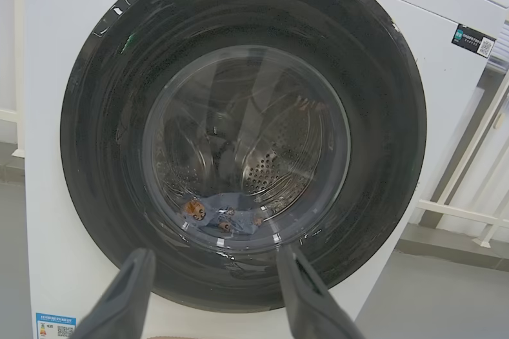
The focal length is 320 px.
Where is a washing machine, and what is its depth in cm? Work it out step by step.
Location: (244, 99)
Endpoints: (26, 175), (430, 175)
Size in the image = 430 - 26 = 404 px
True size ≈ 56.5 cm
Distance = focal length · true size / size in the image = 320 · 56.5 / 404 = 44.8 cm
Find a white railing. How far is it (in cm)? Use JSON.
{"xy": [499, 218], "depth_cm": 118.9}
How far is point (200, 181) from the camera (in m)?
0.50
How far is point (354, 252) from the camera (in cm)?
45.6
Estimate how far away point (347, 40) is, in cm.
34.6
